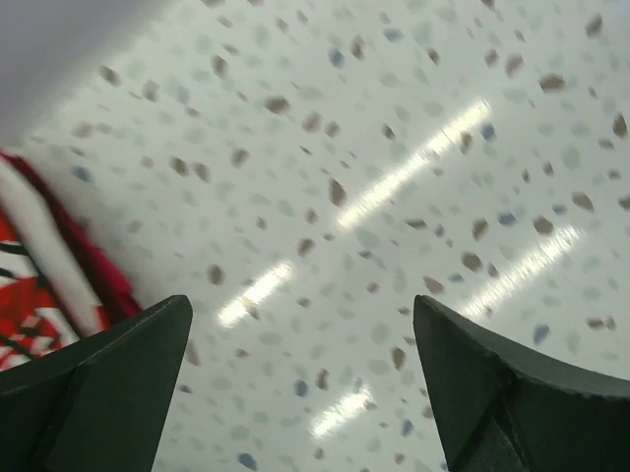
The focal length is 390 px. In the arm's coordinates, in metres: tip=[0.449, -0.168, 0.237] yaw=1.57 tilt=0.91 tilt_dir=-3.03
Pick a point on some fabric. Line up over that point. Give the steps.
Fabric: at (23, 204)
Where the gripper would land: (341, 278)
Offset right in the picture ≈ -0.246 m
Offset up in the picture ≈ 0.060 m
Picture right, in the arm's axes = (cos(yaw), sin(yaw)) = (cos(1.57), sin(1.57)) = (0.001, 1.000)
Picture up, in the arm's axes = (-sin(yaw), cos(yaw)) = (-1.000, 0.001)
Move = offset right × picture right + offset up × picture up = -0.246 × (0.001, 1.000) + 0.060 × (-1.000, 0.001) = (-0.060, -0.246) m
Goal = tip + move = (0.449, -0.168) + (-0.060, -0.246) = (0.389, -0.414) m
Distance to move = √((-0.060)² + (-0.246)²) = 0.253 m
Lined up before moving (within 0.02 m)? 0.253 ≥ 0.02, so no
